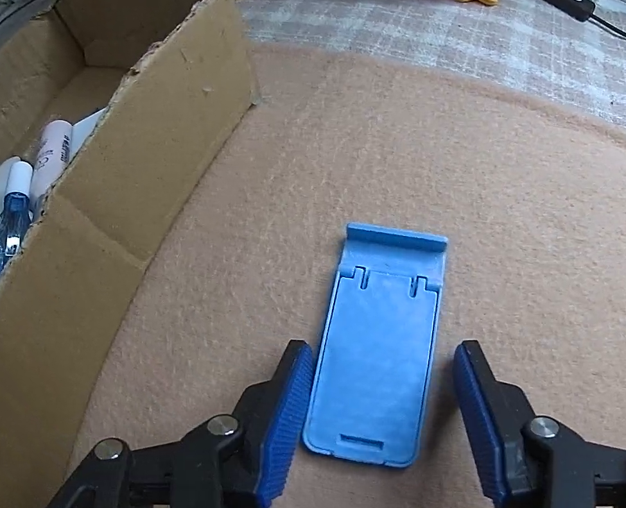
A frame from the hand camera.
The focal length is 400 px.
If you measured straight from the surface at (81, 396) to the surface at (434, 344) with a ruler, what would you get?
13.1 centimetres

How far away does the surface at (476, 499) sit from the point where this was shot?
10.0 centimetres

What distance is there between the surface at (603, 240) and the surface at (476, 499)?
11.0 centimetres

